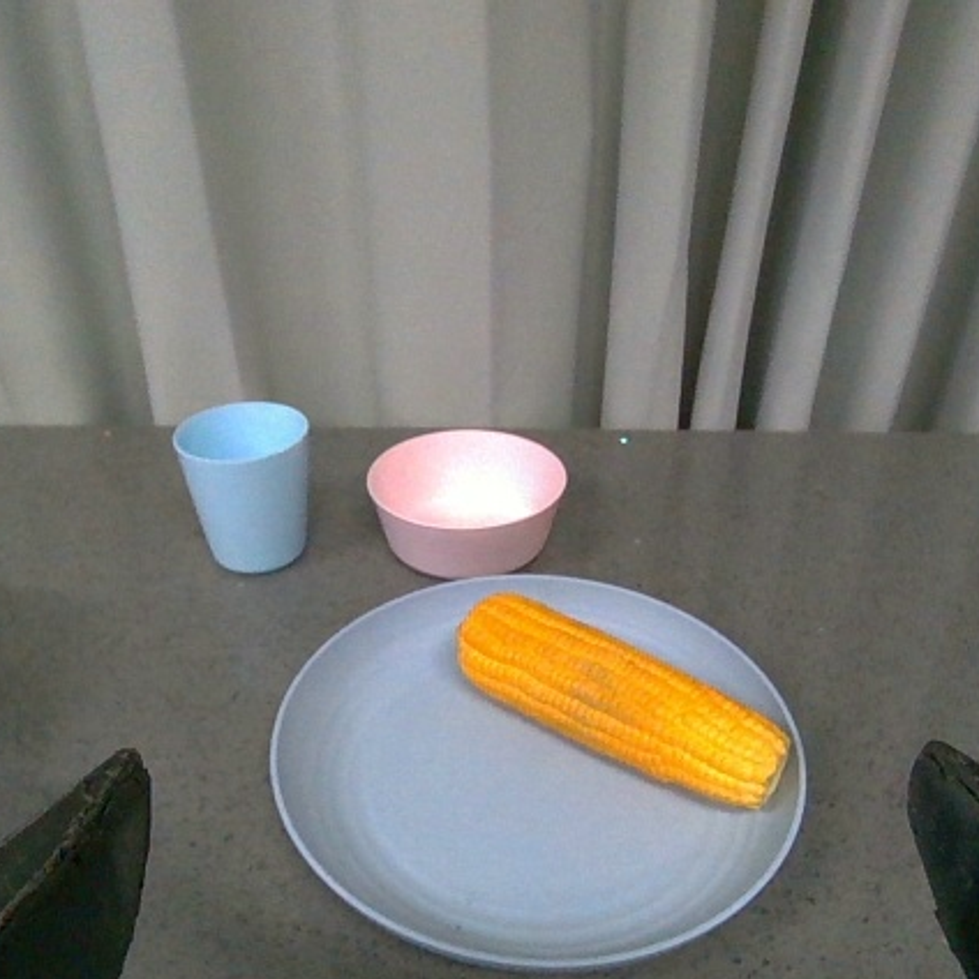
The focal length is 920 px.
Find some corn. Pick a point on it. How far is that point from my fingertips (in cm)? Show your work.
Where the fingertips would meet: at (523, 771), depth ≈ 10.0 cm
Corn: at (576, 679), depth ≈ 40.0 cm
Forward = object depth − fingertip depth = 40.0 − 10.0 = 30.0 cm
Right of the fingertips ≈ 4.7 cm
Down from the fingertips ≈ 2.7 cm
Total distance = √(forward² + right² + down²) = √(30.0² + 4.7² + 2.7²) = 30.5 cm
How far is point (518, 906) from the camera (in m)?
0.352
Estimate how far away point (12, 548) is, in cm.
58.7
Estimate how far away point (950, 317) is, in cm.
68.7
